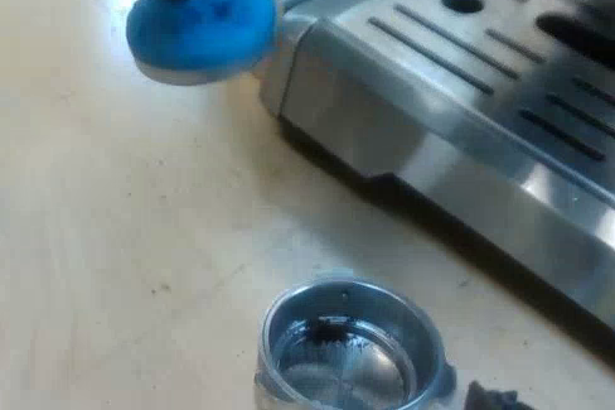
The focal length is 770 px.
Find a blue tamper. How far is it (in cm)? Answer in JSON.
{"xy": [199, 29], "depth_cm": 24.1}
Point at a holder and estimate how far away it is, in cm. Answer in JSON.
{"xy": [350, 372], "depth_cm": 27.7}
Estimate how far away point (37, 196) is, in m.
0.35
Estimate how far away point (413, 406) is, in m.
0.23
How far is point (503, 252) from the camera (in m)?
0.29
